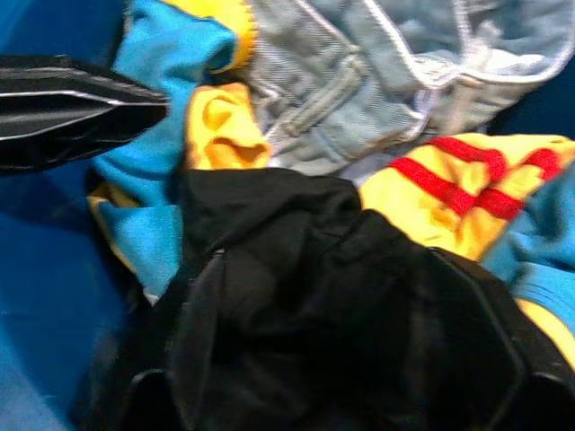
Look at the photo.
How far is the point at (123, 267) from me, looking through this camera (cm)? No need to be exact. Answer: 21 cm
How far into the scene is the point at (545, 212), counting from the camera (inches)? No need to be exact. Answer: 6 in
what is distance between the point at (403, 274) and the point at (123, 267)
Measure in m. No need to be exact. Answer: 0.16 m
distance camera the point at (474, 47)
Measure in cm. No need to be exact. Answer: 17 cm
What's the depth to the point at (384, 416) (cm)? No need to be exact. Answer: 11 cm
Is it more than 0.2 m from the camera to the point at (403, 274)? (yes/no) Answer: no
